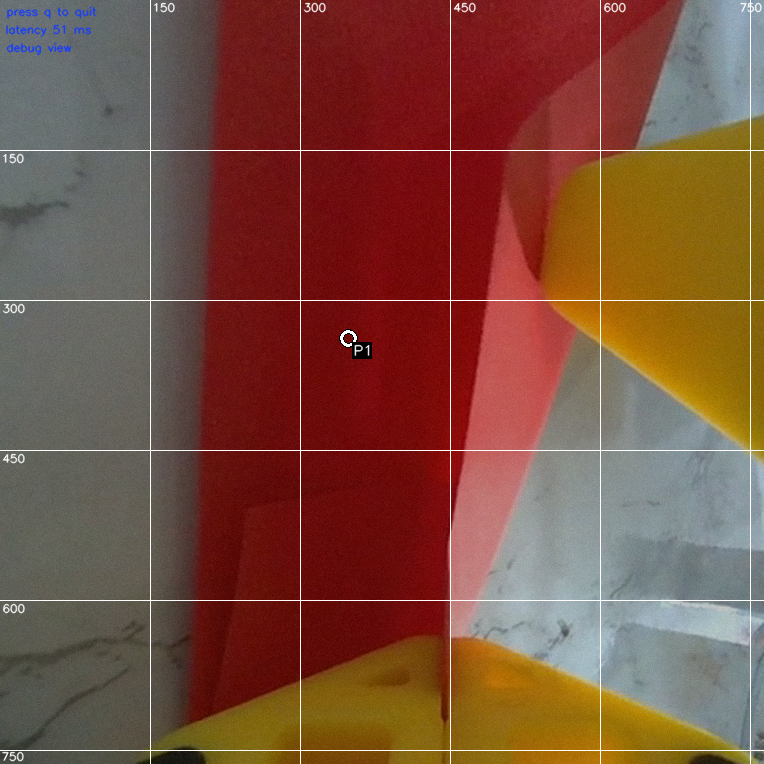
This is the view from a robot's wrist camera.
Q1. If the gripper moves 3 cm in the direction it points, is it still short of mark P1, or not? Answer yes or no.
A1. no

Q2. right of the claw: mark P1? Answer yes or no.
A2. no

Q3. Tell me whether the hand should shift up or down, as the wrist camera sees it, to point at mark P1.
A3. up

